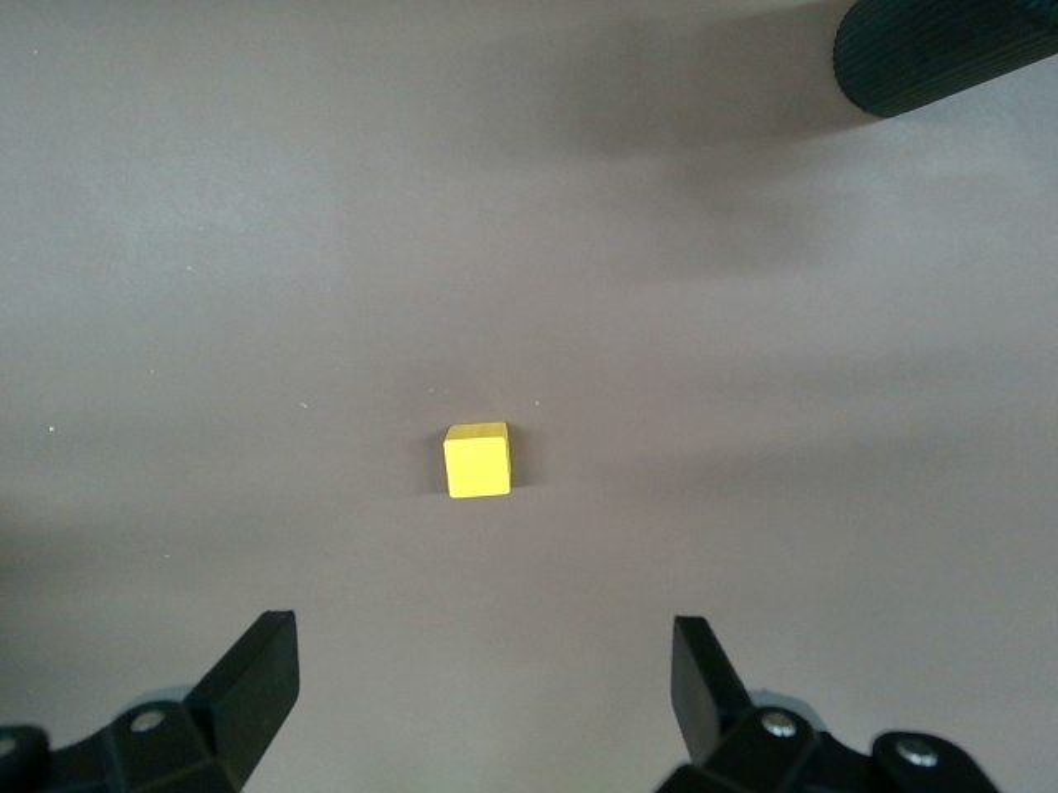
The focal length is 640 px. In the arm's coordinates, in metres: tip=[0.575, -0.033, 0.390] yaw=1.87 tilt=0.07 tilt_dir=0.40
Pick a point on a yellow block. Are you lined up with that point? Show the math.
Yellow block: at (475, 446)
Spot straight below the gripper: (512, 385)
Error right in the picture ≈ -0.029 m
Error up in the picture ≈ -0.039 m
Picture right, in the arm's axes = (cos(yaw), sin(yaw)) = (cos(1.87), sin(1.87)) = (-0.295, 0.956)
Picture up, in the arm's axes = (-sin(yaw), cos(yaw)) = (-0.956, -0.295)
Move = error right × picture right + error up × picture up = -0.029 × (-0.295, 0.956) + (-0.039) × (-0.956, -0.295) = (0.046, -0.016) m
Target = tip + move = (0.575, -0.033) + (0.046, -0.016) = (0.621, -0.049) m
Distance to move = √(0.046² + (-0.016)²) = 0.049 m
Lined up (within 0.02 m)? 0.049 ≥ 0.02, so no
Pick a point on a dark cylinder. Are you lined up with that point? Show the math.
Dark cylinder: at (905, 53)
Spot straight below the gripper: (512, 385)
Error right in the picture ≈ 0.258 m
Error up in the picture ≈ 0.231 m
Picture right, in the arm's axes = (cos(yaw), sin(yaw)) = (cos(1.87), sin(1.87)) = (-0.295, 0.956)
Picture up, in the arm's axes = (-sin(yaw), cos(yaw)) = (-0.956, -0.295)
Move = error right × picture right + error up × picture up = 0.258 × (-0.295, 0.956) + 0.231 × (-0.956, -0.295) = (-0.297, 0.179) m
Target = tip + move = (0.575, -0.033) + (-0.297, 0.179) = (0.278, 0.146) m
Distance to move = √((-0.297)² + 0.179²) = 0.347 m
Lined up (within 0.02 m)? 0.347 ≥ 0.02, so no
